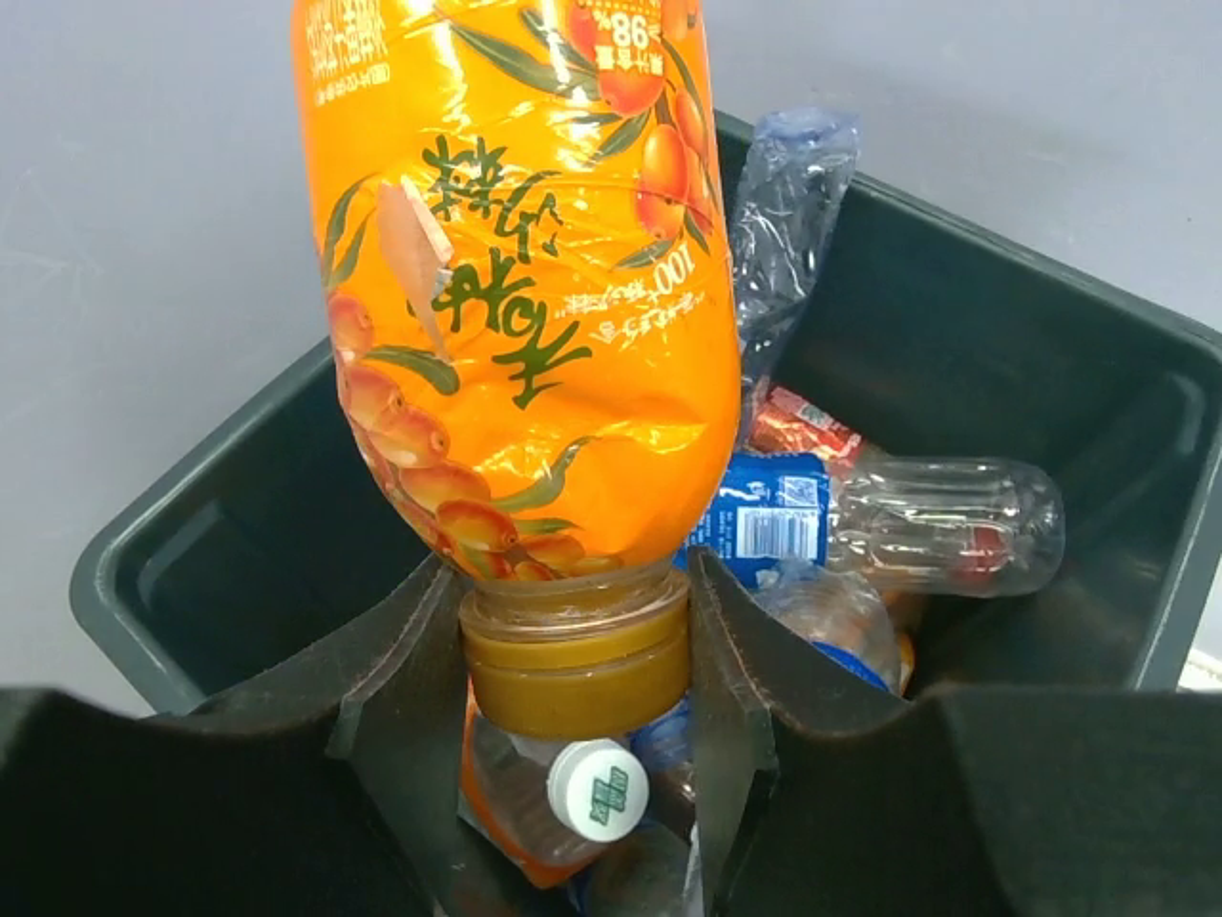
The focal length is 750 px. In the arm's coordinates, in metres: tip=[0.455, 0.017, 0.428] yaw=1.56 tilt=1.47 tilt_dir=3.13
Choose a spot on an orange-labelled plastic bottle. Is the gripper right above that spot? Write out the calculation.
Orange-labelled plastic bottle: at (526, 325)
Spot straight below the gripper: (583, 562)
Error right in the image ≈ -0.008 m
Error up in the image ≈ 0.007 m
Image right, in the arm's axes = (cos(yaw), sin(yaw)) = (cos(1.56), sin(1.56)) = (0.011, 1.000)
Image up, in the arm's axes = (-sin(yaw), cos(yaw)) = (-1.000, 0.011)
Move = error right × image right + error up × image up = -0.008 × (0.011, 1.000) + 0.007 × (-1.000, 0.011) = (-0.007, -0.008) m
Goal = tip + move = (0.455, 0.017) + (-0.007, -0.008) = (0.448, 0.009) m
Length of the move = √((-0.007)² + (-0.008)²) = 0.011 m
Lined up (within 0.02 m)? 0.011 < 0.02, so yes
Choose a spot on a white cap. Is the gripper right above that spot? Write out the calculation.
White cap: at (596, 788)
Spot straight below the gripper: (583, 562)
Error right in the image ≈ 0.004 m
Error up in the image ≈ -0.019 m
Image right, in the arm's axes = (cos(yaw), sin(yaw)) = (cos(1.56), sin(1.56)) = (0.011, 1.000)
Image up, in the arm's axes = (-sin(yaw), cos(yaw)) = (-1.000, 0.011)
Move = error right × image right + error up × image up = 0.004 × (0.011, 1.000) + (-0.019) × (-1.000, 0.011) = (0.019, 0.004) m
Goal = tip + move = (0.455, 0.017) + (0.019, 0.004) = (0.474, 0.021) m
Length of the move = √(0.019² + 0.004²) = 0.019 m
Lined up (within 0.02 m)? 0.019 < 0.02, so yes
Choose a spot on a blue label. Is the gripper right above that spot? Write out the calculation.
Blue label: at (774, 511)
Spot straight below the gripper: (583, 562)
Error right in the image ≈ 0.076 m
Error up in the image ≈ 0.092 m
Image right, in the arm's axes = (cos(yaw), sin(yaw)) = (cos(1.56), sin(1.56)) = (0.011, 1.000)
Image up, in the arm's axes = (-sin(yaw), cos(yaw)) = (-1.000, 0.011)
Move = error right × image right + error up × image up = 0.076 × (0.011, 1.000) + 0.092 × (-1.000, 0.011) = (-0.091, 0.077) m
Goal = tip + move = (0.455, 0.017) + (-0.091, 0.077) = (0.364, 0.094) m
Length of the move = √((-0.091)² + 0.077²) = 0.119 m
Lined up (within 0.02 m)? 0.119 ≥ 0.02, so no
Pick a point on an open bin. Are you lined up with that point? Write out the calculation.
Open bin: at (191, 554)
Spot straight below the gripper: (583, 562)
Error right in the image ≈ -0.128 m
Error up in the image ≈ 0.044 m
Image right, in the arm's axes = (cos(yaw), sin(yaw)) = (cos(1.56), sin(1.56)) = (0.011, 1.000)
Image up, in the arm's axes = (-sin(yaw), cos(yaw)) = (-1.000, 0.011)
Move = error right × image right + error up × image up = -0.128 × (0.011, 1.000) + 0.044 × (-1.000, 0.011) = (-0.045, -0.128) m
Goal = tip + move = (0.455, 0.017) + (-0.045, -0.128) = (0.410, -0.111) m
Length of the move = √((-0.045)² + (-0.128)²) = 0.136 m
Lined up (within 0.02 m)? 0.136 ≥ 0.02, so no
